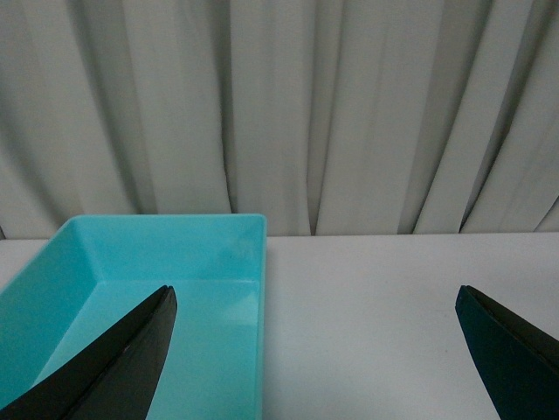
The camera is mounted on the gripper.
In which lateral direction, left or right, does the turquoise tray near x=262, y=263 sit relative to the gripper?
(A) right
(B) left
(B) left

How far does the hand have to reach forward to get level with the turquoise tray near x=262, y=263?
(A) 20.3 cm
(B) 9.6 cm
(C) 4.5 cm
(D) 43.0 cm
(A) 20.3 cm

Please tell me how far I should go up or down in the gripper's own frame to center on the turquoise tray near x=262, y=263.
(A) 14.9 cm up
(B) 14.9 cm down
(B) 14.9 cm down

